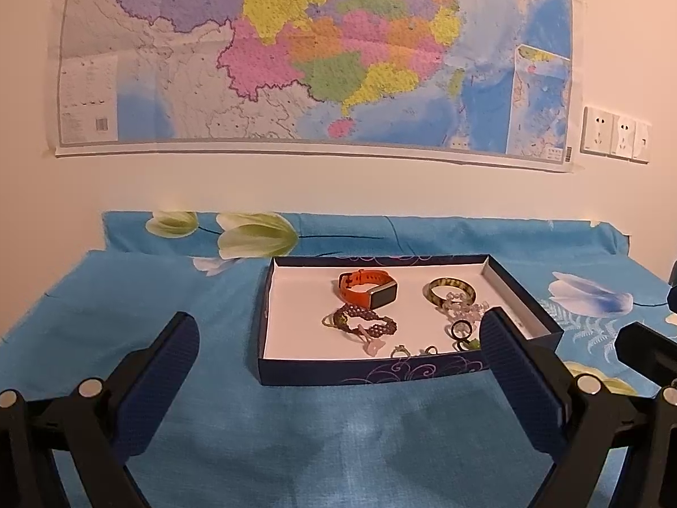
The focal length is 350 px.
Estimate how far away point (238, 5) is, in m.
0.422
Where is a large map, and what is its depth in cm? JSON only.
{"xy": [343, 1], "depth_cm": 42.9}
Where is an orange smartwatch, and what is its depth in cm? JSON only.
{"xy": [384, 292], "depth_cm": 37.7}
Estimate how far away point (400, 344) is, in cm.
31.6
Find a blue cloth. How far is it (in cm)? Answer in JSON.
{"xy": [384, 483], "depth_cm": 18.0}
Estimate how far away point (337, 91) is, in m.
0.477
